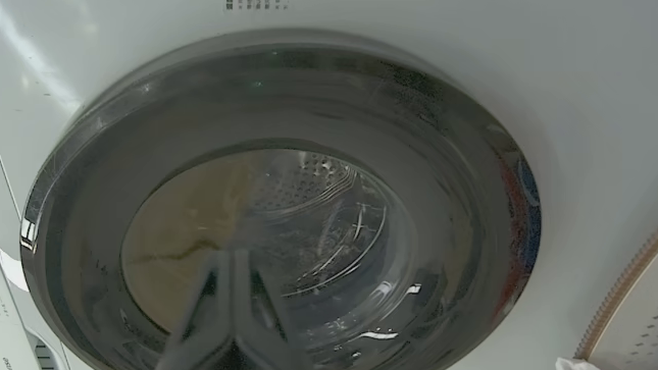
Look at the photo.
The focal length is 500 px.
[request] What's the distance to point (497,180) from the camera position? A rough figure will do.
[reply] 44 cm
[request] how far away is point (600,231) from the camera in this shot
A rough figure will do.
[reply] 57 cm
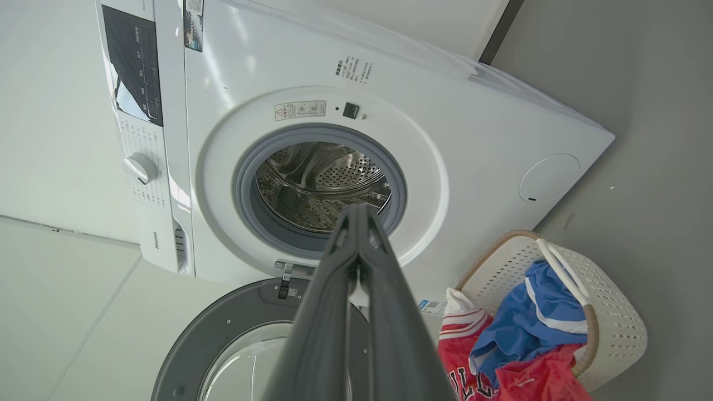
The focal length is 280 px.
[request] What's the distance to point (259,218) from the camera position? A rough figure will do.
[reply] 60 cm
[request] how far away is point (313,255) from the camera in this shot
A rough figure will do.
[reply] 65 cm
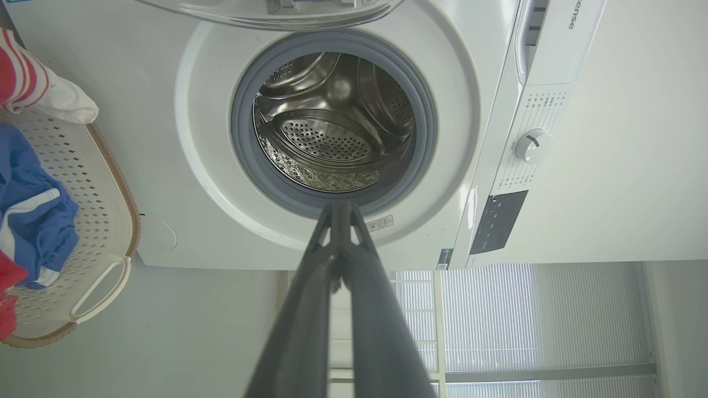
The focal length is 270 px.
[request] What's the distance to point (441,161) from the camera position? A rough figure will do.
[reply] 48 cm
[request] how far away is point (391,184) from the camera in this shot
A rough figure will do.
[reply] 52 cm
